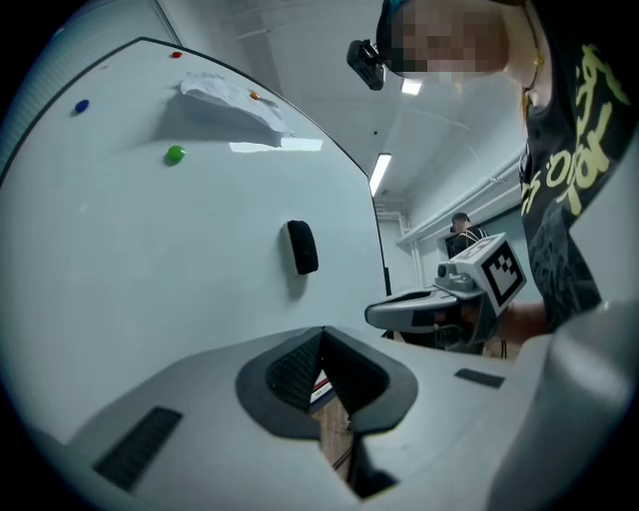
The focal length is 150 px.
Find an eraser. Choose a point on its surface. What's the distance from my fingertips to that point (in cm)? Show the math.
Where the fingertips would meet: at (332, 322), depth: about 11.0 cm
Eraser: at (303, 246), depth: about 28.7 cm
Ahead = object depth - fingertip depth = 28.7 - 11.0 = 17.7 cm
Right of the fingertips: about -4.4 cm
Down from the fingertips: about -6.8 cm
Total distance = sqrt(ahead^2 + right^2 + down^2) = sqrt(17.7^2 + (-4.4)^2 + (-6.8)^2) = 19.5 cm
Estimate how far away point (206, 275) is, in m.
0.184
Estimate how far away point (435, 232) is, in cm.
288.0
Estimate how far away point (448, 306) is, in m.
0.117
